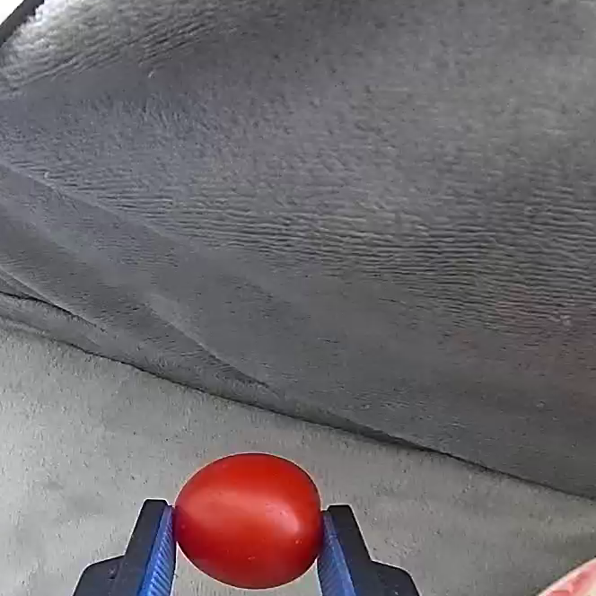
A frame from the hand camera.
the larger red tomato at pixel <249, 511> width across: 1.2 inches.
sensor-to-grey back cushion distance: 3.1 inches.
the larger red tomato at pixel <249, 511> depth: 4.3 inches.
